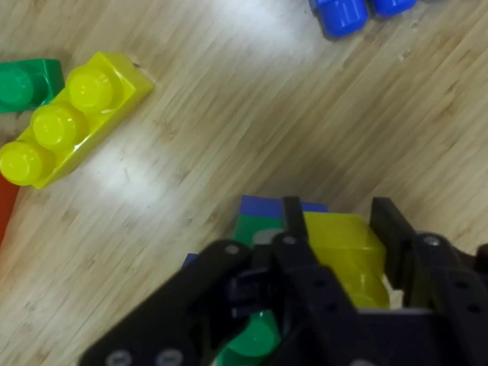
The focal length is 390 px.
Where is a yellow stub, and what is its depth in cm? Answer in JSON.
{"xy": [109, 86], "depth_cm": 22.0}
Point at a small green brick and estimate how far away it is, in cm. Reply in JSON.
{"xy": [9, 86], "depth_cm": 23.5}
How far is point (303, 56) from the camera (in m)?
0.262
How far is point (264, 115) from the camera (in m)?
0.272
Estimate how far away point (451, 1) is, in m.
0.251
